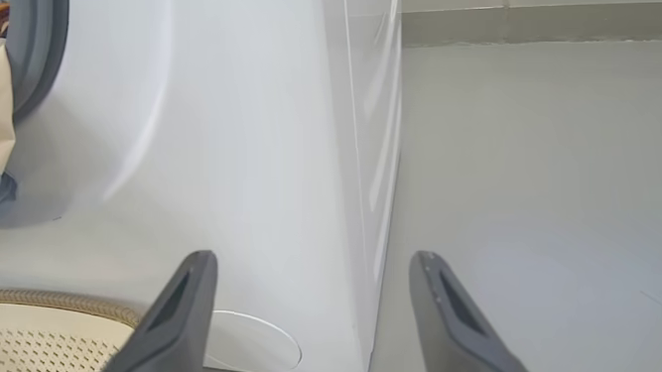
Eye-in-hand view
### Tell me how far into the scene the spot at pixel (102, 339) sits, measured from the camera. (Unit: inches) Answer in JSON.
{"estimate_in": 17.2}

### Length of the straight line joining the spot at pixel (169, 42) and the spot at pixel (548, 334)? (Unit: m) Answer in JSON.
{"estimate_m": 0.455}

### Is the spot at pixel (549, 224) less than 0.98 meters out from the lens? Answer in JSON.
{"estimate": true}

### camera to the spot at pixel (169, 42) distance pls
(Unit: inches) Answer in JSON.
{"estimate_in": 9.5}

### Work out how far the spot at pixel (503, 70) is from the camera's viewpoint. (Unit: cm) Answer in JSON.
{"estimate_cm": 88.3}

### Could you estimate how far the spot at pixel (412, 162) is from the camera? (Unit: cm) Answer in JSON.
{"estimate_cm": 72.0}

